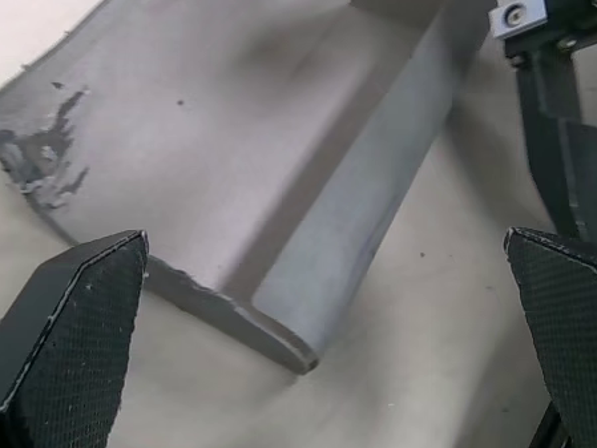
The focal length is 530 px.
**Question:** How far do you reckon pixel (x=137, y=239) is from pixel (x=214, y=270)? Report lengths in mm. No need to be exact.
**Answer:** Best guess: 56 millimetres.

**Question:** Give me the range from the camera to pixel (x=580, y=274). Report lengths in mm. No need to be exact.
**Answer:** About 79 millimetres.

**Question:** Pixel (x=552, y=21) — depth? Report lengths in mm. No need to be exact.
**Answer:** It's about 140 millimetres away.

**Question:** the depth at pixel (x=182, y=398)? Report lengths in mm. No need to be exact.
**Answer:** Its depth is about 138 millimetres.

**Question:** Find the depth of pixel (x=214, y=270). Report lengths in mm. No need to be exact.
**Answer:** 153 millimetres.

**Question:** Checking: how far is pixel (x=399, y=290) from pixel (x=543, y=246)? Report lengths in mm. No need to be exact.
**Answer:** Somewhere around 70 millimetres.

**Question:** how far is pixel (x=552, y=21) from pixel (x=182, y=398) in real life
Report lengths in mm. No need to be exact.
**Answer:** It's about 140 millimetres.

